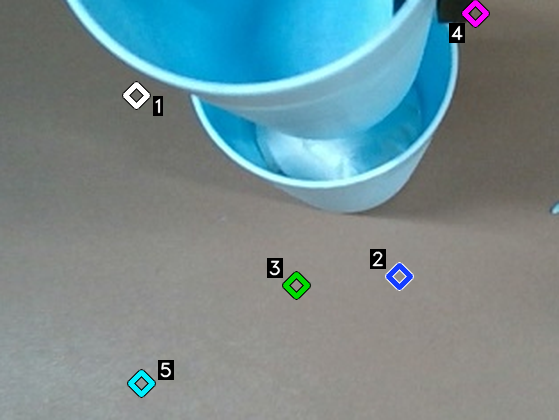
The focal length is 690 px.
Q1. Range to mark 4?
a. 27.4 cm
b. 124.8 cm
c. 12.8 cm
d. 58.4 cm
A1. a

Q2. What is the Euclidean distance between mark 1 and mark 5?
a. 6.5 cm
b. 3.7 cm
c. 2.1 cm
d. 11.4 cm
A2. d

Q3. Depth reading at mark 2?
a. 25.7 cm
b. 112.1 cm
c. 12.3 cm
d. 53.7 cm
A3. a

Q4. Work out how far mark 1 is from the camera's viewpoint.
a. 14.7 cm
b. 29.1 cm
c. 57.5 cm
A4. b

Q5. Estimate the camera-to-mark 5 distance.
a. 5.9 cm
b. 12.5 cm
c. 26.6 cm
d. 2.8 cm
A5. c

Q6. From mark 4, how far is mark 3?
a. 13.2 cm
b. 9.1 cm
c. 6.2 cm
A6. a

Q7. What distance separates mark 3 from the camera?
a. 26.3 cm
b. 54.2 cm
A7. a

